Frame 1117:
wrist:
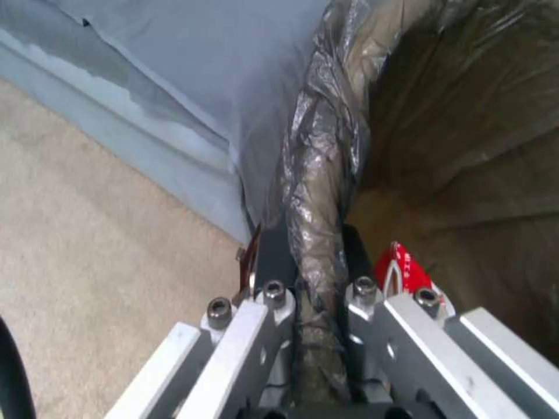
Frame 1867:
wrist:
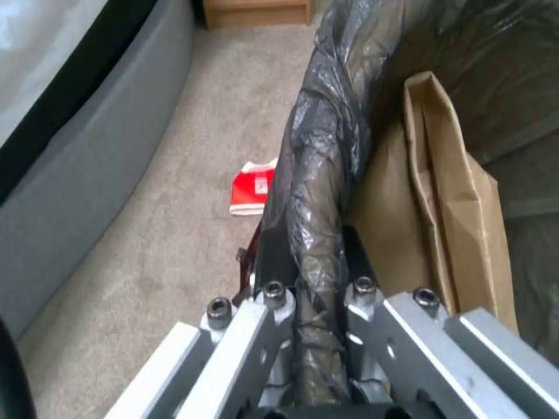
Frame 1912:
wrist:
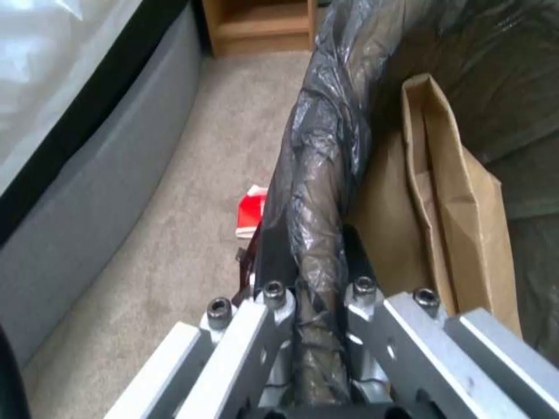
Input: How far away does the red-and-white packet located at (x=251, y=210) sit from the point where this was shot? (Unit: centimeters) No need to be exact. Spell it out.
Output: sixty-six centimetres
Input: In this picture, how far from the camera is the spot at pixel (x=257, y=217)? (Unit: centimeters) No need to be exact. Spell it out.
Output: sixty-five centimetres
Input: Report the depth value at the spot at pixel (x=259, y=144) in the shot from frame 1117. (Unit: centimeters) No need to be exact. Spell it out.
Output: thirty-eight centimetres
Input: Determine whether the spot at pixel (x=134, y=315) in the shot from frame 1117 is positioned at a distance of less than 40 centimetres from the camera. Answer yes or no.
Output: no
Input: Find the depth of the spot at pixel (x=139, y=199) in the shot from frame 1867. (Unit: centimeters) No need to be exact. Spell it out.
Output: seventy-two centimetres
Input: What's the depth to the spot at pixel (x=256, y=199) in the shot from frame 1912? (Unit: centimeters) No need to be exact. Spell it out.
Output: sixty-six centimetres
